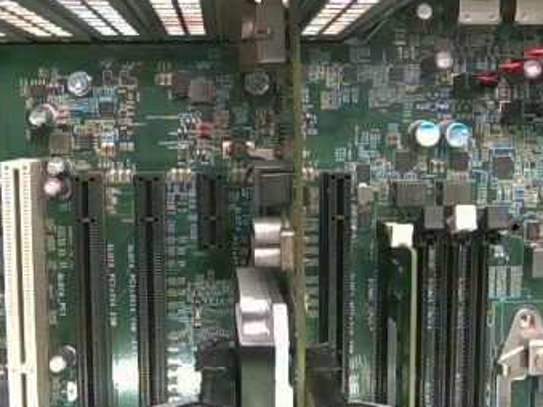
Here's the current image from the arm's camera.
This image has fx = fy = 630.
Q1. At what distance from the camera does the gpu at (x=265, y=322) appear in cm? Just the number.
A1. 13.1

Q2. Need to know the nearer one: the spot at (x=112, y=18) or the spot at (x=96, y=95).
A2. spot at (x=112, y=18)

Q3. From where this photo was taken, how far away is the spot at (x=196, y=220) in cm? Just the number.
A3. 21.2

